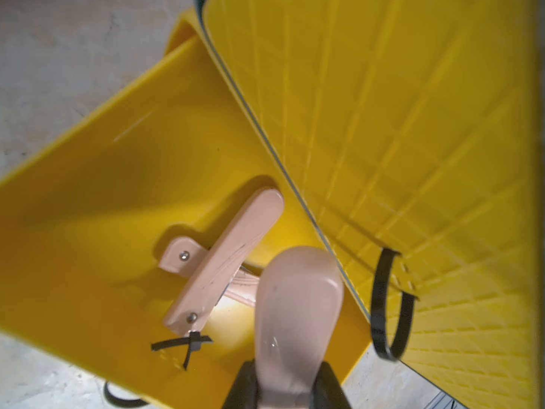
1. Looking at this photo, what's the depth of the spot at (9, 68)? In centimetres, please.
~11.2 centimetres.
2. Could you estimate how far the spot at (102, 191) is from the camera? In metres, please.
~0.131 metres.
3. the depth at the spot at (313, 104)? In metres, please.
~0.063 metres.
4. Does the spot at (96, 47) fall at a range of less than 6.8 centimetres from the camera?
No.
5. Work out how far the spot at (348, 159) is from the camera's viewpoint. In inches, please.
~2.6 inches.
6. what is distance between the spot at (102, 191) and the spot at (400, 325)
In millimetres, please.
~147 millimetres.
